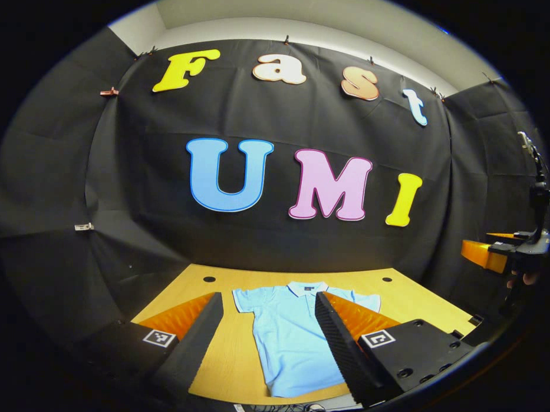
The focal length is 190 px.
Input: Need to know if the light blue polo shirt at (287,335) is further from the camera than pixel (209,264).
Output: No
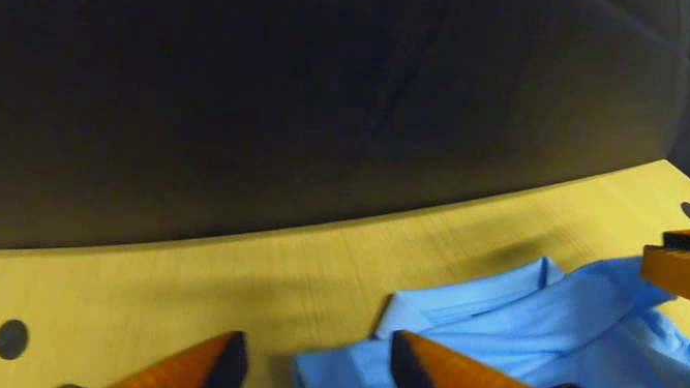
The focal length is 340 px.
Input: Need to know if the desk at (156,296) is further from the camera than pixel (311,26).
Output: Yes
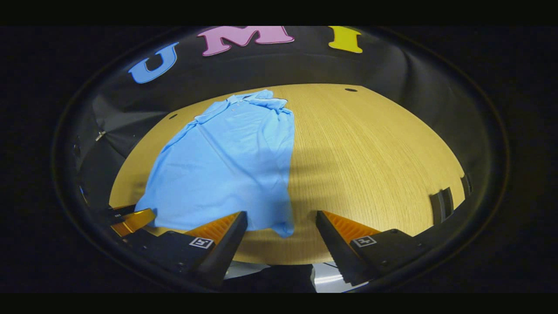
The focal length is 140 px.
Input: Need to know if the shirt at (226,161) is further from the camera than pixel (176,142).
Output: No
